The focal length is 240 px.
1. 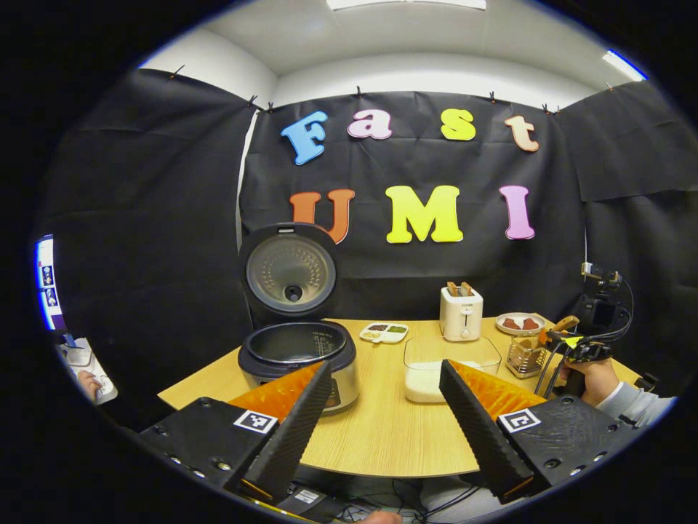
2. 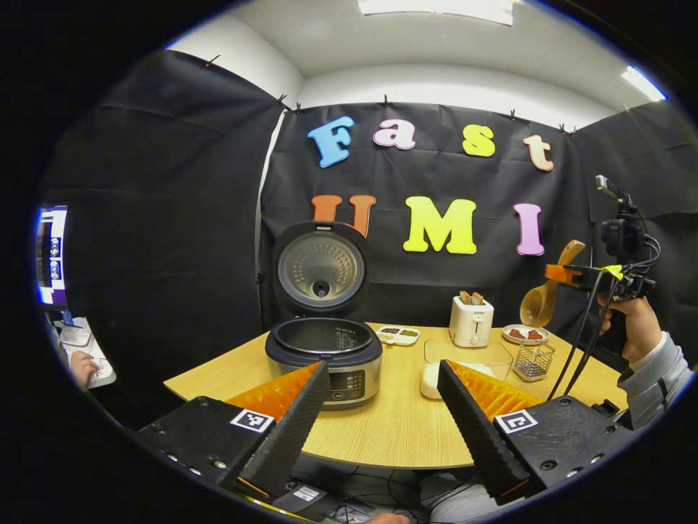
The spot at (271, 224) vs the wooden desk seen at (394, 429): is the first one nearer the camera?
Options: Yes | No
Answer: No
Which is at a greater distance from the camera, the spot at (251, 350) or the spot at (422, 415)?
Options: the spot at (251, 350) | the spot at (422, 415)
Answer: the spot at (251, 350)
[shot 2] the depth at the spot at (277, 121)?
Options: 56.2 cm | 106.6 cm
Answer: 106.6 cm
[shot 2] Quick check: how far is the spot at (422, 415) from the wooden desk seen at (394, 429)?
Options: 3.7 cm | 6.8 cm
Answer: 6.8 cm
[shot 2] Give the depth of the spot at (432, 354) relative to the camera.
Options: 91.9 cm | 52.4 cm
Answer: 52.4 cm
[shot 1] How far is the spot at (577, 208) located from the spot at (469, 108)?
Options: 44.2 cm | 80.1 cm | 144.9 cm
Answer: 80.1 cm
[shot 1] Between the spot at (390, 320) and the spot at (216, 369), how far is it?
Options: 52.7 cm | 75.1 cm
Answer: 75.1 cm
